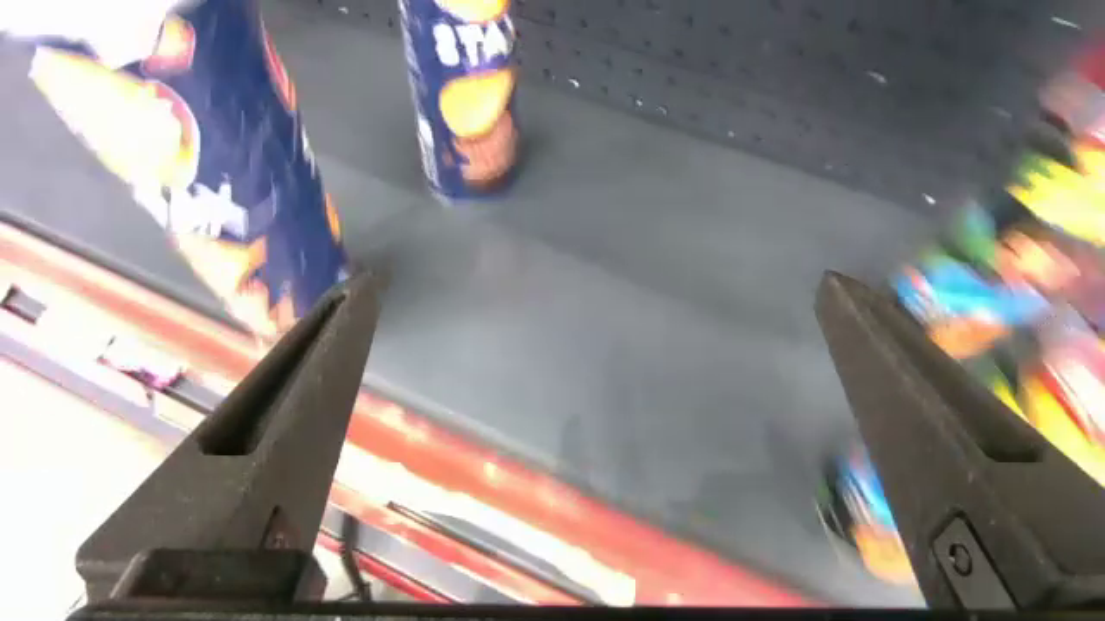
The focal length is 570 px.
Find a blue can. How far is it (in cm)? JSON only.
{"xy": [458, 31], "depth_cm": 27.5}
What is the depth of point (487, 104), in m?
0.316
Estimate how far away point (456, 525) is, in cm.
28.5
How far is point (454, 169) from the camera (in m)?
0.359
